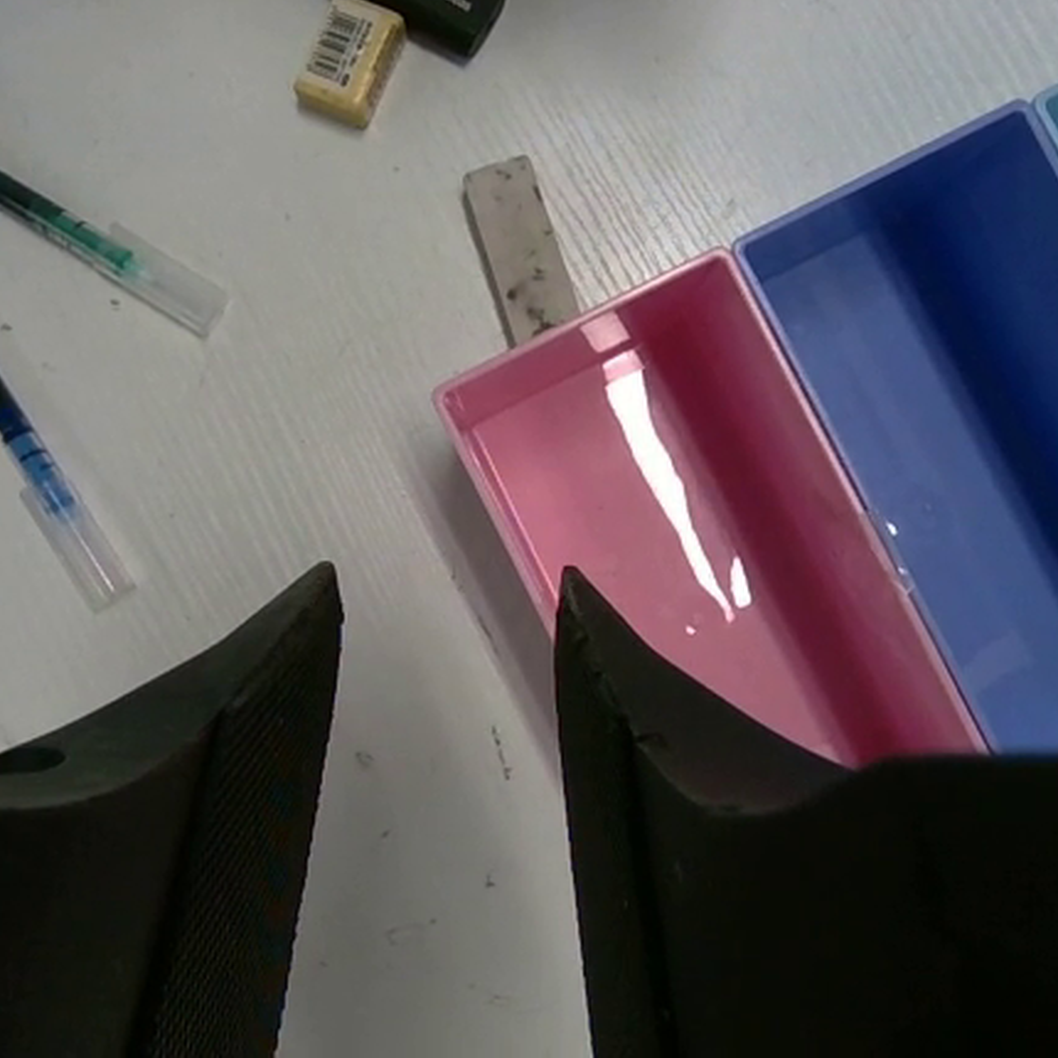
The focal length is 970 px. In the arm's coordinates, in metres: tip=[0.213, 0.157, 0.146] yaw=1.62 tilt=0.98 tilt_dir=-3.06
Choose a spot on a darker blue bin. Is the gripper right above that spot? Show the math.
Darker blue bin: pixel (1051, 493)
Where the gripper would land: (484, 578)
Offset right in the picture ≈ 0.160 m
Offset up in the picture ≈ 0.025 m
Picture right, in the arm's axes = (cos(yaw), sin(yaw)) = (cos(1.62), sin(1.62)) = (-0.049, 0.999)
Picture up, in the arm's axes = (-sin(yaw), cos(yaw)) = (-0.999, -0.049)
Move = offset right × picture right + offset up × picture up = 0.160 × (-0.049, 0.999) + 0.025 × (-0.999, -0.049) = (-0.033, 0.159) m
New position = tip + move = (0.213, 0.157) + (-0.033, 0.159) = (0.180, 0.316) m
Length of the move = √((-0.033)² + 0.159²) = 0.162 m
Lined up (within 0.02 m)? 0.162 ≥ 0.02, so no
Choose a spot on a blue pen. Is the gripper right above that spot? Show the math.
Blue pen: pixel (50, 498)
Where the gripper would land: (484, 578)
Offset right in the picture ≈ -0.131 m
Offset up in the picture ≈ 0.023 m
Picture right, in the arm's axes = (cos(yaw), sin(yaw)) = (cos(1.62), sin(1.62)) = (-0.049, 0.999)
Picture up, in the arm's axes = (-sin(yaw), cos(yaw)) = (-0.999, -0.049)
Move = offset right × picture right + offset up × picture up = -0.131 × (-0.049, 0.999) + 0.023 × (-0.999, -0.049) = (-0.017, -0.132) m
New position = tip + move = (0.213, 0.157) + (-0.017, -0.132) = (0.196, 0.025) m
Length of the move = √((-0.017)² + (-0.132)²) = 0.133 m
Lined up (within 0.02 m)? 0.133 ≥ 0.02, so no
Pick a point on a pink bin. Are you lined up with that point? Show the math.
Pink bin: pixel (645, 449)
Where the gripper would land: (484, 578)
Offset right in the picture ≈ 0.046 m
Offset up in the picture ≈ 0.038 m
Picture right, in the arm's axes = (cos(yaw), sin(yaw)) = (cos(1.62), sin(1.62)) = (-0.049, 0.999)
Picture up, in the arm's axes = (-sin(yaw), cos(yaw)) = (-0.999, -0.049)
Move = offset right × picture right + offset up × picture up = 0.046 × (-0.049, 0.999) + 0.038 × (-0.999, -0.049) = (-0.040, 0.044) m
New position = tip + move = (0.213, 0.157) + (-0.040, 0.044) = (0.173, 0.201) m
Length of the move = √((-0.040)² + 0.044²) = 0.059 m
Lined up (within 0.02 m)? 0.059 ≥ 0.02, so no
